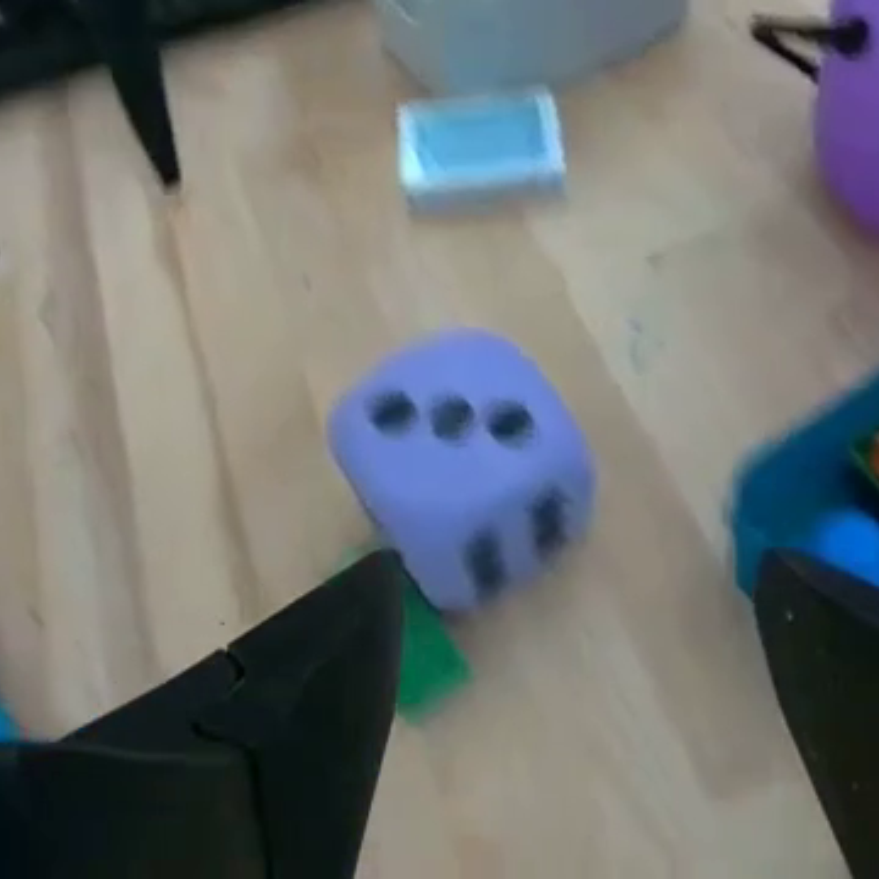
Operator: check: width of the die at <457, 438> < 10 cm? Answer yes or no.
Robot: yes
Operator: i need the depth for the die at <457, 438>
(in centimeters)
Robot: around 28.0 cm
